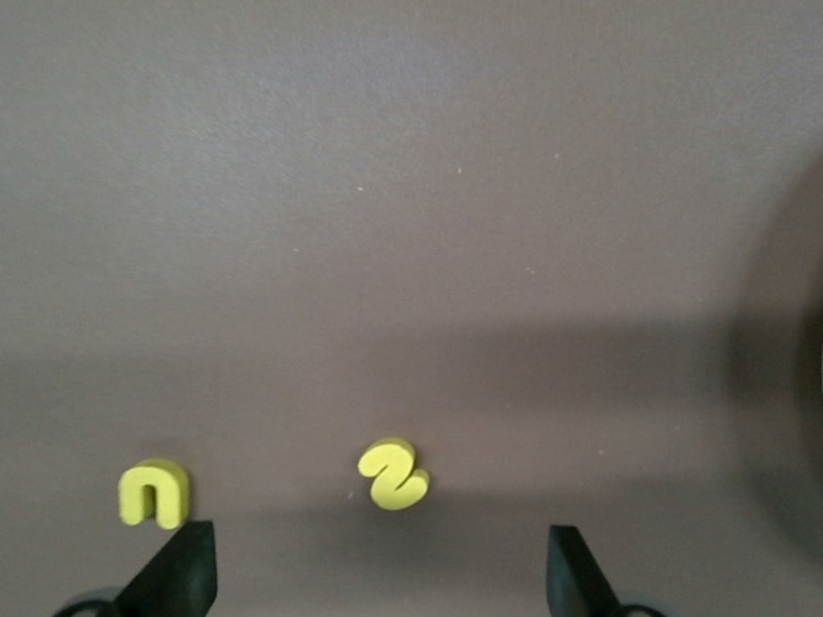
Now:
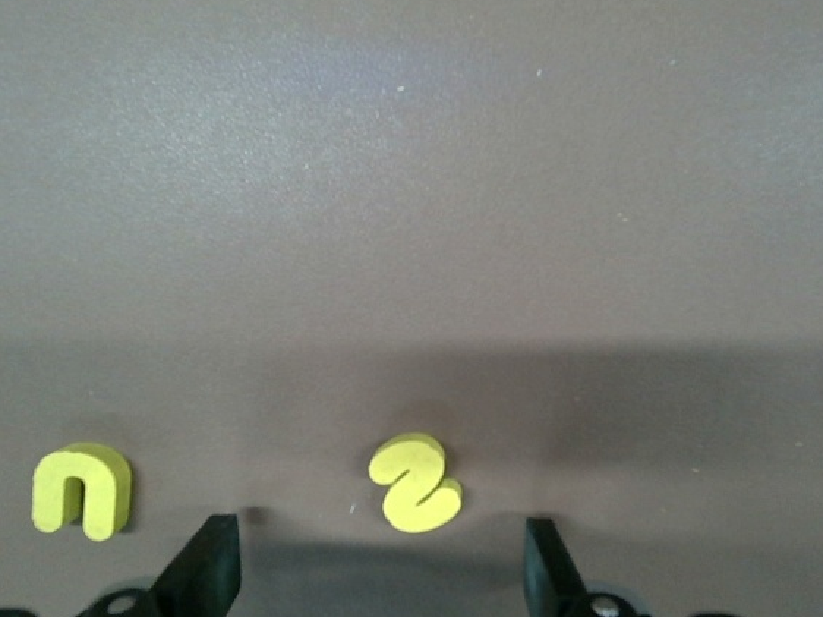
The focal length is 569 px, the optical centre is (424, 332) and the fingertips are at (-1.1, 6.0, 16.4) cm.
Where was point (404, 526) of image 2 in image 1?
[387, 506]
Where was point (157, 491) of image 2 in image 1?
[209, 490]
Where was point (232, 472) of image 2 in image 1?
[262, 472]
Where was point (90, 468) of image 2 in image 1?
[159, 477]
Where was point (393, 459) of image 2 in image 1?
[375, 458]
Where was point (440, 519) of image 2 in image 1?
[412, 499]
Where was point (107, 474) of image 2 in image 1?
[172, 481]
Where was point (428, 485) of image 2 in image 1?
[402, 475]
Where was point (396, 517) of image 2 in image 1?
[381, 500]
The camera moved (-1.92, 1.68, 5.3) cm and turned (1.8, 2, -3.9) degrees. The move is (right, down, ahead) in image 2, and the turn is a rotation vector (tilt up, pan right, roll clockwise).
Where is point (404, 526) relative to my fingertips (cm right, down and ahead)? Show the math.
In image 1: (387, 506)
Lens distortion: small
Corrected for the turn = (387, 506) rotated by (-1.8, -2, 3.9) degrees = (354, 523)
Disparity in x = 354 - 404 = -50 px
Pixels from centre = 354 - 424 = -70 px
Depth = (focal length * move right - pixels from centre * move ahead) / disparity = (569 * (-1.92) - (-70) * 5.3) / (-50) = (-1092.48 - (-371)) / (-50) = -721.48 / (-50) = 14.4 cm
Right of the camera = (x - centre x) * depth / focal length = (404 - 424) * 14.4 / 569 = -0.5 cm
Down from the camera = (y - centre y) * depth / focal length = (526 - 332) * 14.4 / 569 = 4.9 cm
Offset = (right, down, depth) - fingertips = (-0.5, 4.9, 14.4) - (-1.1, 6.0, 16.4) = (0.6, -1.1, -2.0) cm
Between the fingers? maybe
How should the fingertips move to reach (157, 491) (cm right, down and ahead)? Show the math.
In image 1: (209, 490)
Lens distortion: small
Corrected for the turn = (209, 490) rotated by (-1.8, -2, 3.9) degrees = (173, 496)
Disparity in x = 173 - 157 = 16 px
Pixels from centre = 173 - 424 = -251 px
Depth = (focal length * move right - pixels from centre * move ahead) / disparity = (569 * (-1.92) - (-251) * 5.3) / 16 = (-1092.48 - (-1330.3)) / 16 = 237.82 / 16 = 14.9 cm
Right of the camera = (x - centre x) * depth / focal length = (157 - 424) * 14.9 / 569 = -7.0 cm
Down from the camera = (y - centre y) * depth / focal length = (491 - 332) * 14.9 / 569 = 4.2 cm
Offset = (right, down, depth) - fingertips = (-7.0, 4.2, 14.9) - (-1.1, 6.0, 16.4) = (-5.9, -1.8, -1.5) cm
Between the fingers? no
